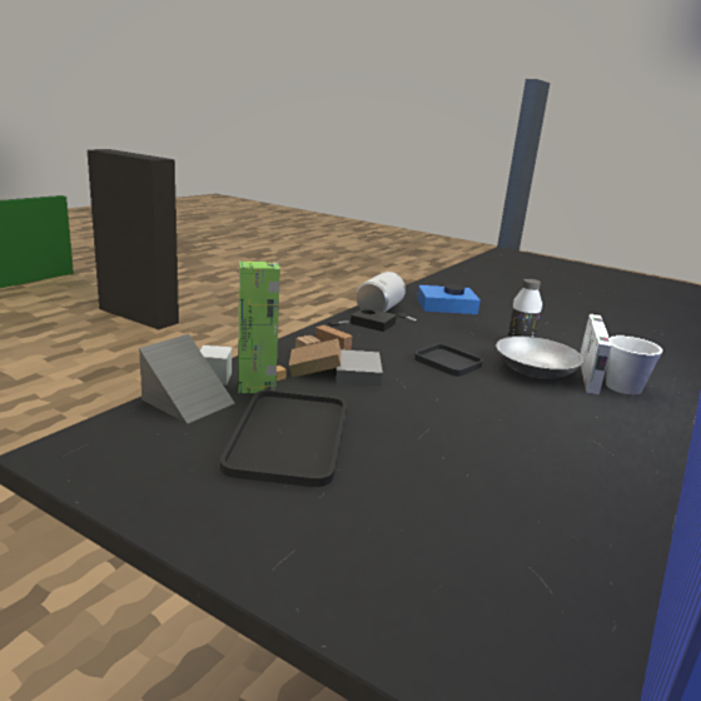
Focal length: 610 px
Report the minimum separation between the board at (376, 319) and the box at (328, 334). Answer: ~0.108m
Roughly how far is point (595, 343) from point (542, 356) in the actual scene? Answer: ~0.123m
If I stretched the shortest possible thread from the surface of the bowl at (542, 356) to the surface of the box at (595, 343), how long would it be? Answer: ~0.008m
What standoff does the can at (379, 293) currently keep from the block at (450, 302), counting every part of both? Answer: ~0.044m
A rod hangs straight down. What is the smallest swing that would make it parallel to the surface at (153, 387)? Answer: ~0°
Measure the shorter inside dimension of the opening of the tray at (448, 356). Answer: ~0.079m
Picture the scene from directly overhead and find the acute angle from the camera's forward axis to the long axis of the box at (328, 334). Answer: ~51°
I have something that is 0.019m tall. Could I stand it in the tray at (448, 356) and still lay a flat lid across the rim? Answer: Nope
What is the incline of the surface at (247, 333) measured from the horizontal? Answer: ~90°
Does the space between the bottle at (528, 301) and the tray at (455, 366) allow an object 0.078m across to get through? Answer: Yep
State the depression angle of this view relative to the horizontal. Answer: ~22°
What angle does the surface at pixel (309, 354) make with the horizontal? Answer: ~17°
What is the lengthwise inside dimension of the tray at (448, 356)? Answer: ~0.093m
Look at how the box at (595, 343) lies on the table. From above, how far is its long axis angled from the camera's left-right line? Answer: ~75°
